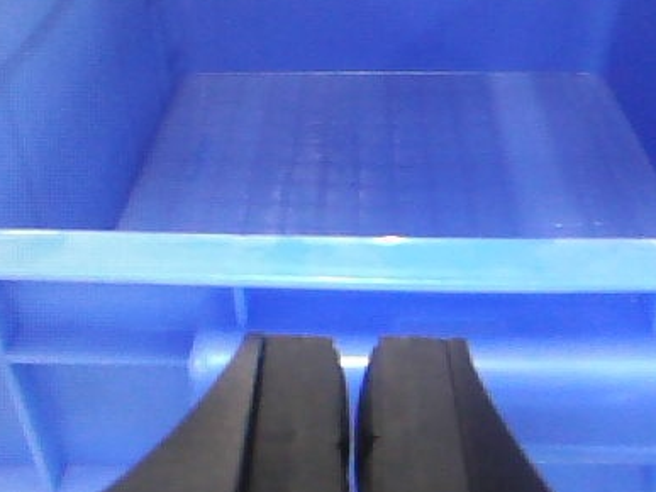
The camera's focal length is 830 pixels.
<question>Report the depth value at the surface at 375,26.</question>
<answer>About 55.6 centimetres.</answer>
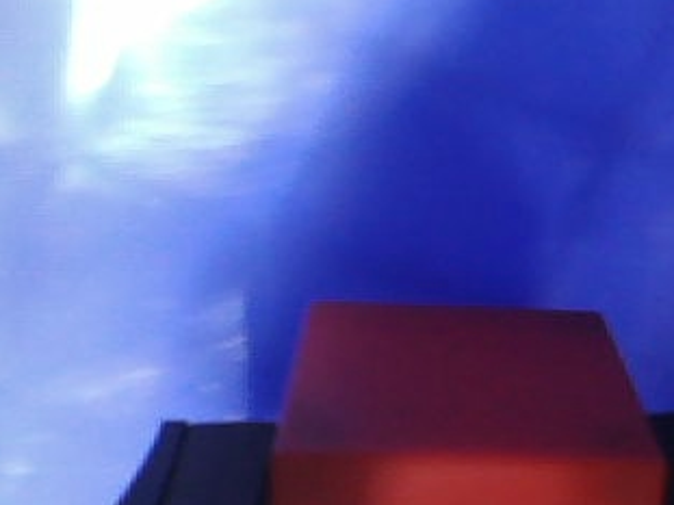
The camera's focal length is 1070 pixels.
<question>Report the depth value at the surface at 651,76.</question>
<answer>About 11.9 centimetres.</answer>
